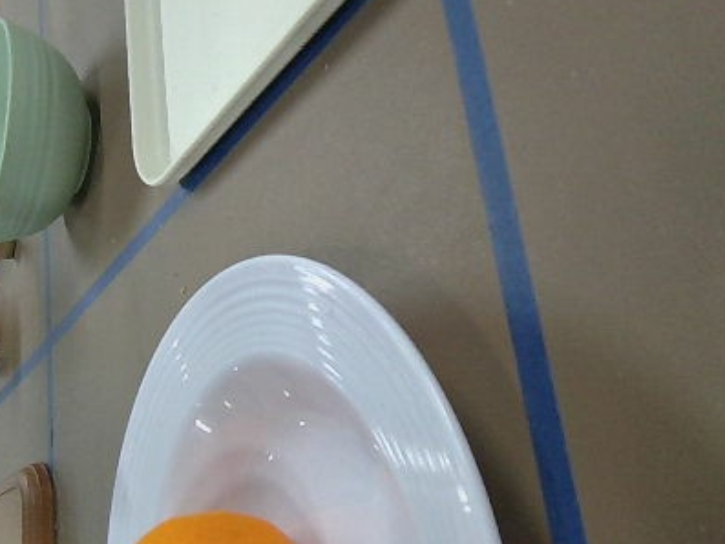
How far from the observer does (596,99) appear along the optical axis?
7.88 inches

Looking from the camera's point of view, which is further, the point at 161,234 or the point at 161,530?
the point at 161,234

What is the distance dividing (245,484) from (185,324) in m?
0.059

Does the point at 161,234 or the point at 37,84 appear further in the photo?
the point at 37,84

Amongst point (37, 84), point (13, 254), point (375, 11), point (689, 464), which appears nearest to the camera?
point (689, 464)

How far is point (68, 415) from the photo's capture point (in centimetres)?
49.3

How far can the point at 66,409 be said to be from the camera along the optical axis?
49.8cm

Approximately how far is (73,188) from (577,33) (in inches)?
14.27

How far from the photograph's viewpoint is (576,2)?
0.685 ft

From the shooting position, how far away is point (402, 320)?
0.815 feet

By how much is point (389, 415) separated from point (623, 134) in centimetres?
8.2

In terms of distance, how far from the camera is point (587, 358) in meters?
0.192

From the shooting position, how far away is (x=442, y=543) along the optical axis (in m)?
0.176

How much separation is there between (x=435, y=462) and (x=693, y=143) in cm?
8.5

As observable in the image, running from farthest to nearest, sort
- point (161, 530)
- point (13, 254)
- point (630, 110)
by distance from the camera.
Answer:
1. point (13, 254)
2. point (161, 530)
3. point (630, 110)

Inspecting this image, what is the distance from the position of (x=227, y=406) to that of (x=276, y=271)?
0.062m

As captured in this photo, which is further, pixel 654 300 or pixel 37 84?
pixel 37 84

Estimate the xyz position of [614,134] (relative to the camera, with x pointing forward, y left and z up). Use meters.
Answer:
(0.195, -0.056, 0.031)

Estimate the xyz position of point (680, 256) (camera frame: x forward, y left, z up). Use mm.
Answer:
(177, -65, 3)

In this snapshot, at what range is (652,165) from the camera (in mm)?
186

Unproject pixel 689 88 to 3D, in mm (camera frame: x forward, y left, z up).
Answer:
(181, -68, 38)

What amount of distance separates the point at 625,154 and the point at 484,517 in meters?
0.086

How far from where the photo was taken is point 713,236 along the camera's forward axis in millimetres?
172
